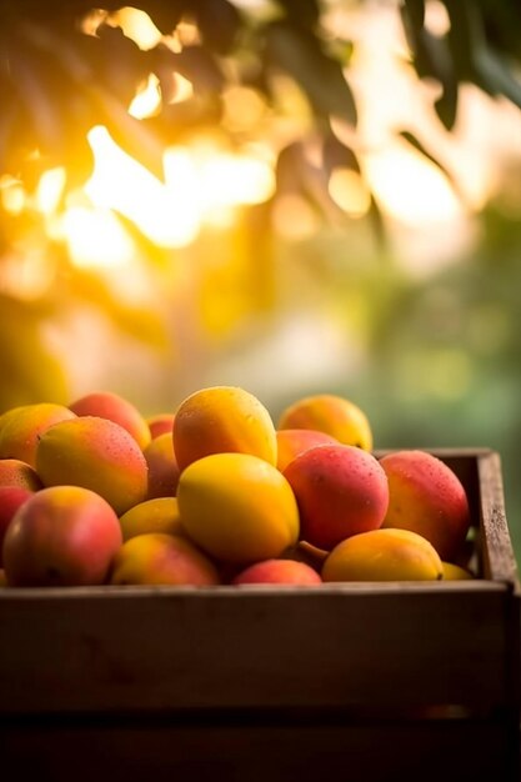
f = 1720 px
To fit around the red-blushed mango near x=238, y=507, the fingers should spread 0.074 m.
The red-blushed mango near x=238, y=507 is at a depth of 1.164 m.
